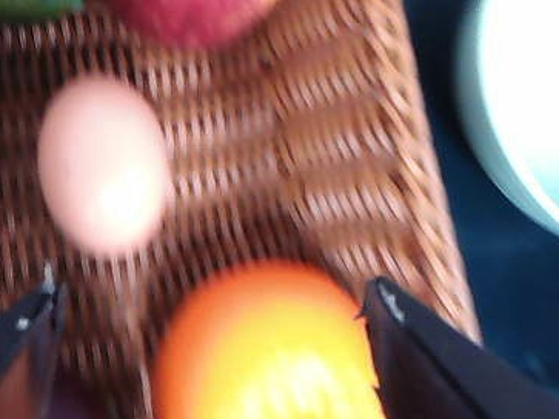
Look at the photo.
Tell me how long the egg seen at (103, 171) is, end to end. (Unit: inches)
Answer:
2.4 inches.
The egg seen at (103, 171): how wide, in inches?
Answer:
1.6 inches.
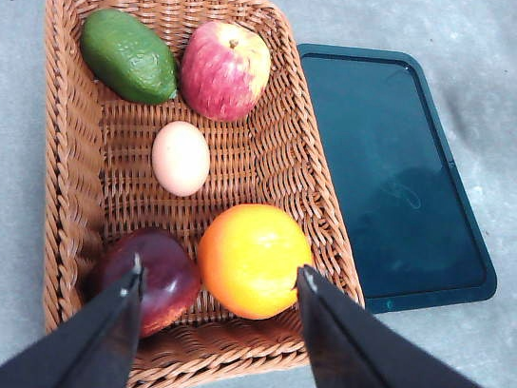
The red-yellow apple seen at (226, 57): how wide, in inches?
Answer:
2.6 inches.
